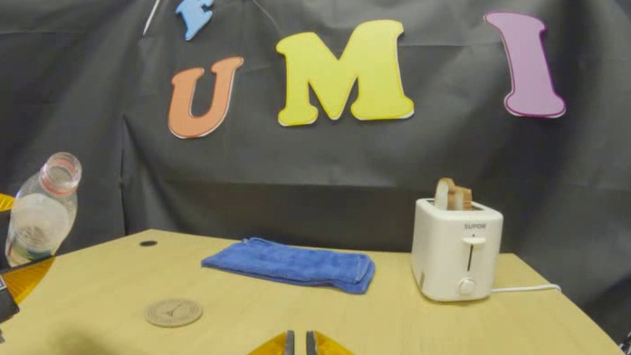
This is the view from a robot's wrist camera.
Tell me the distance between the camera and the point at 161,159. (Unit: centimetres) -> 93.9
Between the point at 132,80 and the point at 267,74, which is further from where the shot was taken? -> point at 132,80
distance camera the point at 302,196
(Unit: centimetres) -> 72.4
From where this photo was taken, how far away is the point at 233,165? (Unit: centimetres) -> 81.6
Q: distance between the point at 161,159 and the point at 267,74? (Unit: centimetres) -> 51.2
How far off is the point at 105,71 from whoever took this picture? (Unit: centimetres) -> 98.7
